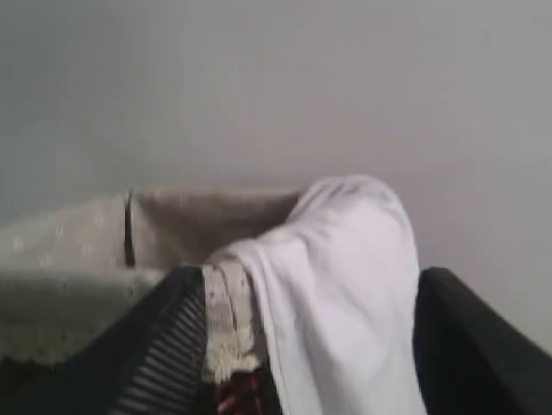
Moving straight along its axis, the tool tip reaches the level of the white T-shirt @ column 345, row 289 after 195 mm.
With respect to the fingers, the white T-shirt @ column 345, row 289 is located on the right.
